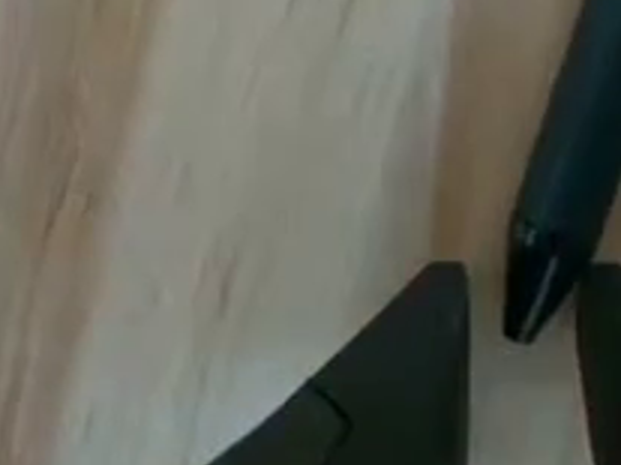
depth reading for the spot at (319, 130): 0.100 m
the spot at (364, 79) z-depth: 0.099 m
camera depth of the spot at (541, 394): 0.110 m
